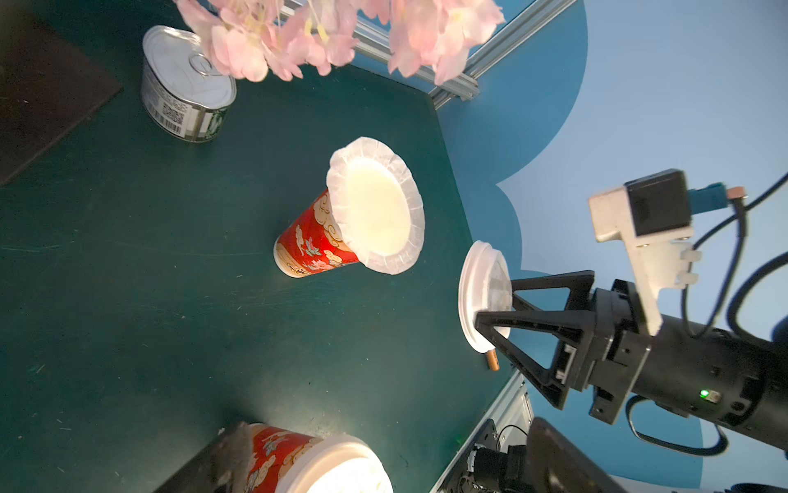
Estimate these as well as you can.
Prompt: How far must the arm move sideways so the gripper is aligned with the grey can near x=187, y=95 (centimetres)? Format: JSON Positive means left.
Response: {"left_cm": 19.0}

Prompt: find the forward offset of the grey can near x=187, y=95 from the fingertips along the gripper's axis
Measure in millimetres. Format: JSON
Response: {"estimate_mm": 237}

